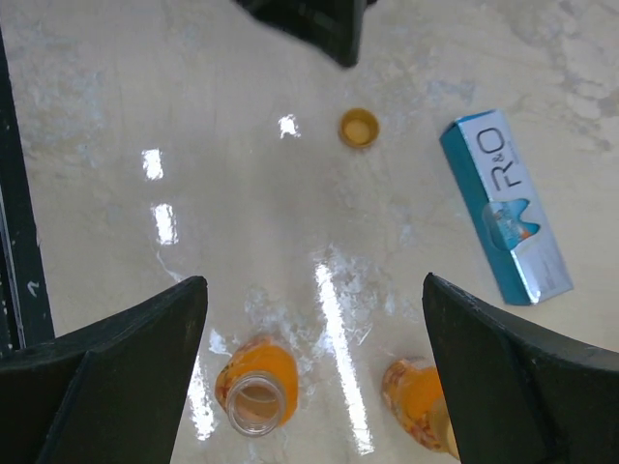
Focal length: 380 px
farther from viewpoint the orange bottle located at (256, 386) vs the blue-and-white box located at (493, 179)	The blue-and-white box
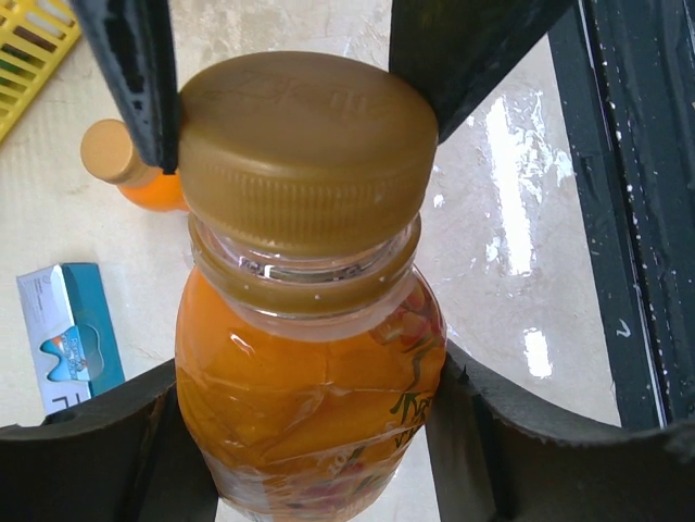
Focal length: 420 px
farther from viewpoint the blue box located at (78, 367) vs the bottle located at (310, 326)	The blue box
